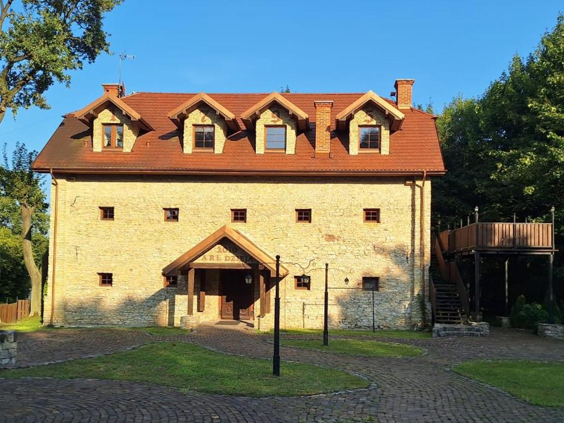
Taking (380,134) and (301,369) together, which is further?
(380,134)

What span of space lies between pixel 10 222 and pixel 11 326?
2362cm

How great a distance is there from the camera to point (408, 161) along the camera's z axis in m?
22.2

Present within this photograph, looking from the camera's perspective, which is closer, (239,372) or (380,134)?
(239,372)

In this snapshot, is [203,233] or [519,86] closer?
[203,233]

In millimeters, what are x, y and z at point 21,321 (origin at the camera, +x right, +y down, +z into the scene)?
(-14242, 6041, 26892)

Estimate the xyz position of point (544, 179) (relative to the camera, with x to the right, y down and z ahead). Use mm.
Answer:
(11915, -1438, 22978)

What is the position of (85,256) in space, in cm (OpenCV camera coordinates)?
(-876, 202, 2209)

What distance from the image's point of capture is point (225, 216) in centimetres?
2213

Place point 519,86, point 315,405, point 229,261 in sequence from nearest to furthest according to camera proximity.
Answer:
1. point 315,405
2. point 229,261
3. point 519,86

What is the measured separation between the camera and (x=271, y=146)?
2306cm

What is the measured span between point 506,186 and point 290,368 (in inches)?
755

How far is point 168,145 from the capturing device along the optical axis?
23369mm

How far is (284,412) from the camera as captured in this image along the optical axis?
8242 mm

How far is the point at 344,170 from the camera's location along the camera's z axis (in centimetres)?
2171

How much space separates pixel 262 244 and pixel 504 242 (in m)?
10.1

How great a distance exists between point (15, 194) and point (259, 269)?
15191mm

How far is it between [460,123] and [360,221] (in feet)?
45.0

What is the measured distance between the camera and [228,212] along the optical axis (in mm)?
22122

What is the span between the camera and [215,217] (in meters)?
22.1

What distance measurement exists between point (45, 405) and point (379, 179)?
16.6 metres

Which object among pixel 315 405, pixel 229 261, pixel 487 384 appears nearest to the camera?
pixel 315 405

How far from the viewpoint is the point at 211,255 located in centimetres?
2045
